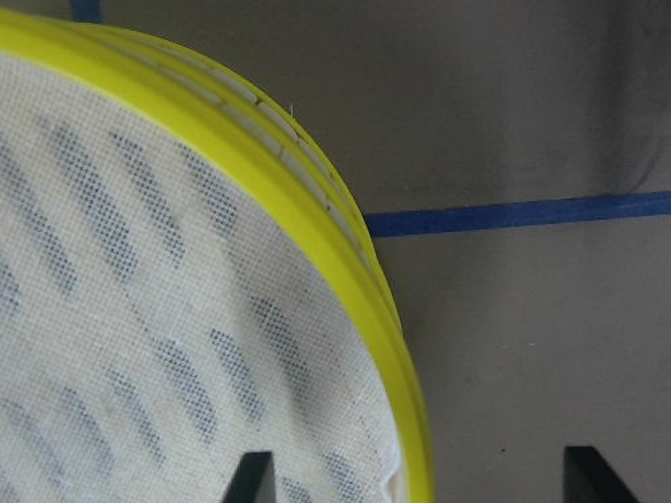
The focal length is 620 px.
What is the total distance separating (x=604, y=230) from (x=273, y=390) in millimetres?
159

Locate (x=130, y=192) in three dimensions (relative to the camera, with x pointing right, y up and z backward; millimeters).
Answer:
(-48, 14, -149)

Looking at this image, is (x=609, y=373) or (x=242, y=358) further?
(x=609, y=373)

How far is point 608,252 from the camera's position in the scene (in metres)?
0.252

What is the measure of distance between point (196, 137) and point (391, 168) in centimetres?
13.4

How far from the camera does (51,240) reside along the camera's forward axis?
15.2 centimetres

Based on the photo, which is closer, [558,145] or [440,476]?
[558,145]

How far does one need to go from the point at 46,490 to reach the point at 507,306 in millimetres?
176

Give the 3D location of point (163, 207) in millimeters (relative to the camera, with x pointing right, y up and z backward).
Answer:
(-41, 11, -151)

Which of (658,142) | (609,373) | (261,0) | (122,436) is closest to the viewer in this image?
(122,436)

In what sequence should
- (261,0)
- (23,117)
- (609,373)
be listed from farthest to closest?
(609,373) → (261,0) → (23,117)

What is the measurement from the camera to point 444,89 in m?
0.230

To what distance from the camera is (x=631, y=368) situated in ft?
0.877

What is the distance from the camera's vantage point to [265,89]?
0.227 meters

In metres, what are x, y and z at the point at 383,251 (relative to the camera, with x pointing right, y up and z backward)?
(0.019, 0.000, -0.246)

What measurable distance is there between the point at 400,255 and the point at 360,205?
2.6cm

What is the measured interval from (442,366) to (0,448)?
0.534 feet

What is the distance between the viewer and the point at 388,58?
0.742 feet

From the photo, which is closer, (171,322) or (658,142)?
(171,322)

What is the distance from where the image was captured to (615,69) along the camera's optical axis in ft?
0.759

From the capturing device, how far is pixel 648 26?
0.747ft

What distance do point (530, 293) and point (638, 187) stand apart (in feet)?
0.200

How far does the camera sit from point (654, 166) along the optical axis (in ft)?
0.797
